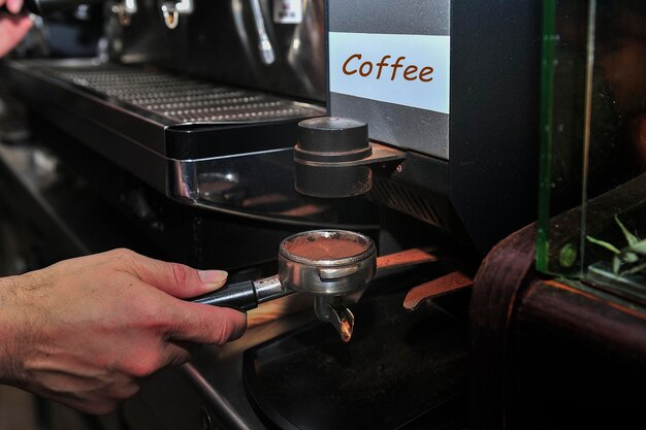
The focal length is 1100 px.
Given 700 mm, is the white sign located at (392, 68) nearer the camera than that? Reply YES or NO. NO
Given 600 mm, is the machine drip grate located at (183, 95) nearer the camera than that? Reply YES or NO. NO
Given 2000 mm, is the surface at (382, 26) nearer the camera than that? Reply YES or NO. YES
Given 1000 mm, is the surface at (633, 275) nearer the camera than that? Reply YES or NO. YES
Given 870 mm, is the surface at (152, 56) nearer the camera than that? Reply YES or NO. NO
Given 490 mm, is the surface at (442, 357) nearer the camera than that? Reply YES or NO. NO
